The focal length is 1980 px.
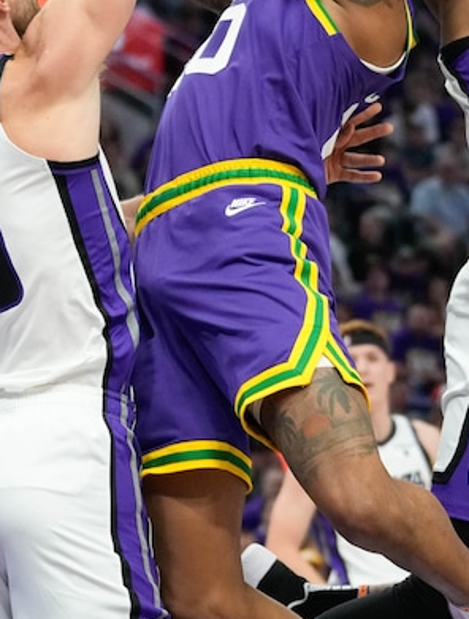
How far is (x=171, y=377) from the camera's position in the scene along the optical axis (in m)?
4.70

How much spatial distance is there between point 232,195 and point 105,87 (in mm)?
14839

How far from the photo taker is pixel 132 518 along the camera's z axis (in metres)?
4.22

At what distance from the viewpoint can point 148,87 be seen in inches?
789

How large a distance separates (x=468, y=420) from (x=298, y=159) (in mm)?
905

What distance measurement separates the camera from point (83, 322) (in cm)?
431

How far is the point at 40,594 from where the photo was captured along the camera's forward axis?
4.09m

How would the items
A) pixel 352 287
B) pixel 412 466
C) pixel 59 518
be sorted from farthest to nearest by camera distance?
pixel 352 287
pixel 412 466
pixel 59 518

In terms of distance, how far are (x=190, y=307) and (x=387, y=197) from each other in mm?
14411

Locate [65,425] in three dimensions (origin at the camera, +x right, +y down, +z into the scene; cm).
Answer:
(-36, 24, 420)

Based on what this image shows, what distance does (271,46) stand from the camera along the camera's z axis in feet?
16.0

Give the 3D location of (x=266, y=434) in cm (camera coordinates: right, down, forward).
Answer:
(8, 29, 458)

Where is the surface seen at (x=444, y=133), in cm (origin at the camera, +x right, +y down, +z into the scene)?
(223, -187, 2095)

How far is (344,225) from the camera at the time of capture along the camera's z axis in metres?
18.4

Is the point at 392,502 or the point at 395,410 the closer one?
the point at 392,502

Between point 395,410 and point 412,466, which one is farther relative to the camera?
point 395,410

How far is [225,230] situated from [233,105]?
0.35 m

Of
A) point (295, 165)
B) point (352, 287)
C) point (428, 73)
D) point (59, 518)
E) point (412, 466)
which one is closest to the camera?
point (59, 518)

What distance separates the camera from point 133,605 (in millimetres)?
4137

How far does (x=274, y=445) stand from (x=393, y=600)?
0.84m

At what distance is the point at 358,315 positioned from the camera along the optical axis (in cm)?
1644

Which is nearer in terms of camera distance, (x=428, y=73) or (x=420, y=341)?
(x=420, y=341)

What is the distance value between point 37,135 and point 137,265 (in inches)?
24.6
